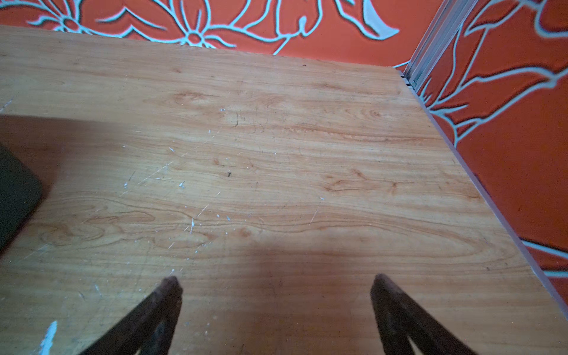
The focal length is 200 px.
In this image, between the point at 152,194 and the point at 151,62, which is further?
the point at 151,62

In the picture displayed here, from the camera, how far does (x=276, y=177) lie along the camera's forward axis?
0.699 ft

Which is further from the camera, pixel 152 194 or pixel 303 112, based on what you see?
pixel 303 112

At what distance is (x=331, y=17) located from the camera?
369mm

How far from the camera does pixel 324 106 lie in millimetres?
297

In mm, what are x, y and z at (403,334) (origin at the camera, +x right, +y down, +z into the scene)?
(50, 61, 79)

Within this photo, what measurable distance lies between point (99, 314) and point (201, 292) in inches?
2.56

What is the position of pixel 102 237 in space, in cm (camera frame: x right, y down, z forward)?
(-14.2, 5.0, 16.1)

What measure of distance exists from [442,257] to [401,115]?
201 mm

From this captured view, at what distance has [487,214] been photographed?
0.687 feet

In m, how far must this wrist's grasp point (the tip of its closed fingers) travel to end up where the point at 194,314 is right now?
0.08

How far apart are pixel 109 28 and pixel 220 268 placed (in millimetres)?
492

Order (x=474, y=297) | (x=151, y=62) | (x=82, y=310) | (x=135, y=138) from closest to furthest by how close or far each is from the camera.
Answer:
(x=82, y=310) < (x=474, y=297) < (x=135, y=138) < (x=151, y=62)

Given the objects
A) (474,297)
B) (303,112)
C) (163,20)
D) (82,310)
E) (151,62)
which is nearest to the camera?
(82,310)

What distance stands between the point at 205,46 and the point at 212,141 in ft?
0.90

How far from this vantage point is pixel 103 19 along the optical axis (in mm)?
373

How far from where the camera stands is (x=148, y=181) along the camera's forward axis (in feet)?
0.64

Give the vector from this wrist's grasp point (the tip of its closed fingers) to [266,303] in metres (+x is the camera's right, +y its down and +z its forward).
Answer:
(-0.007, 0.039, 0.051)

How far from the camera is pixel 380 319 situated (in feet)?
0.29

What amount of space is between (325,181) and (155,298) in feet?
0.57

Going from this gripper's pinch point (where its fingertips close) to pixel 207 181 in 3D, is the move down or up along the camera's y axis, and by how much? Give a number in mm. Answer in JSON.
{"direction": "up", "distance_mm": 41}

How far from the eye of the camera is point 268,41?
0.40 m

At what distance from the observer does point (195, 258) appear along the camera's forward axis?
158 millimetres

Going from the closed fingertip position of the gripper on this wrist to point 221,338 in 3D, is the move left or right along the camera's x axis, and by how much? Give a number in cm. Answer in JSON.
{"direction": "left", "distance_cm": 3.6}

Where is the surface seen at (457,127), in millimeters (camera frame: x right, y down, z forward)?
(310, -72, 342)

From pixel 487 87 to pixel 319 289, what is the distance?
37.8cm

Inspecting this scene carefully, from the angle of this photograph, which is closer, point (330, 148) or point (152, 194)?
point (152, 194)
